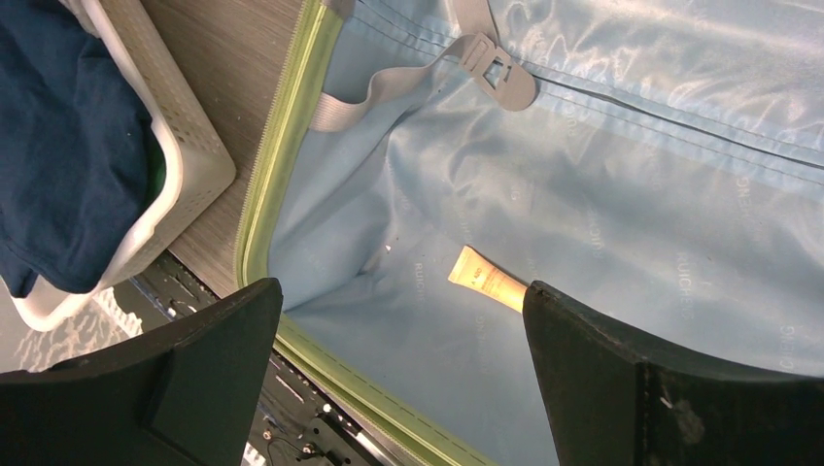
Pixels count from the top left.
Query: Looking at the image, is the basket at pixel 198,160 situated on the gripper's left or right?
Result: left
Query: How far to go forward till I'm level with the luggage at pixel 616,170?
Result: approximately 13 cm
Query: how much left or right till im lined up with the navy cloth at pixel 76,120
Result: 25 cm left
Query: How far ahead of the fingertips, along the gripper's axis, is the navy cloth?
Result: approximately 19 cm
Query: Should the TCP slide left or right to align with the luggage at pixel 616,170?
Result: right
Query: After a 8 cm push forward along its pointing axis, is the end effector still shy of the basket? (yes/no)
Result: yes
